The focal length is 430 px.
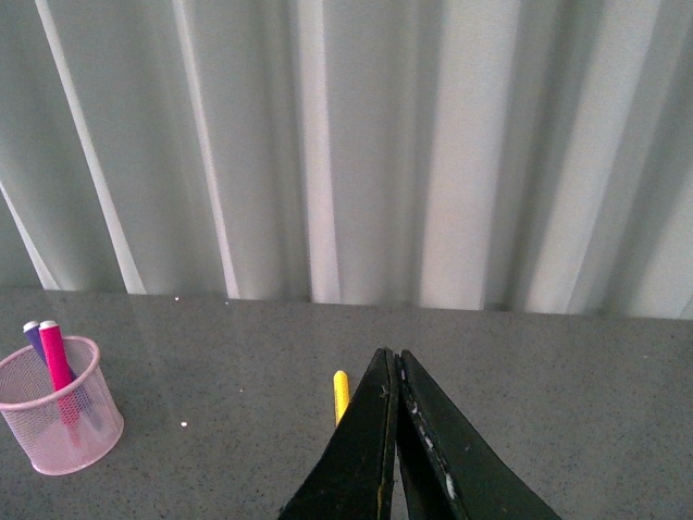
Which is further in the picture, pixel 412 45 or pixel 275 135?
pixel 275 135

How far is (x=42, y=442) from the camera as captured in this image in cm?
37.6

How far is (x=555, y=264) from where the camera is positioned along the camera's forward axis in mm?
578

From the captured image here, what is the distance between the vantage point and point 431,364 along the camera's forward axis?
517mm

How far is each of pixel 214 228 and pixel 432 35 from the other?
383mm

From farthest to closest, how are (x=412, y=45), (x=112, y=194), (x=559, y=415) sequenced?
(x=112, y=194)
(x=412, y=45)
(x=559, y=415)

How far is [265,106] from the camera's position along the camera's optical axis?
21.29 inches

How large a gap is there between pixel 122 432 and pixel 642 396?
0.554 metres

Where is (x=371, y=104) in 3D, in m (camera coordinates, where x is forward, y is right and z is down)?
(0.507, 0.029, -0.181)

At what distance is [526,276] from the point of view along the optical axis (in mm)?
615

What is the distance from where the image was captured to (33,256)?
0.651 m

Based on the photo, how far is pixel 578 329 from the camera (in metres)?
0.572

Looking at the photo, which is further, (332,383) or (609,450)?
(332,383)

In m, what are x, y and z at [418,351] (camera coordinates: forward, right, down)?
(0.540, 0.090, 0.115)

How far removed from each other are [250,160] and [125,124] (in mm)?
162

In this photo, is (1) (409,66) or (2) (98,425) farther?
(1) (409,66)

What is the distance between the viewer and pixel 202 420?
0.449m

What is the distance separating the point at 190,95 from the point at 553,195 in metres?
0.466

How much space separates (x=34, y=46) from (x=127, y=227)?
0.242 m

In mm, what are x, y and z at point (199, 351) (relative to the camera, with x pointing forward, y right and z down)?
(550, -187, 117)

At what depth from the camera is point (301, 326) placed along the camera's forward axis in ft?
1.939

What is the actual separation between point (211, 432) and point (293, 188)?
1.070 feet

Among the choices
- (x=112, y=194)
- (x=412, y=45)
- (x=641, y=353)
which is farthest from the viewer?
(x=112, y=194)
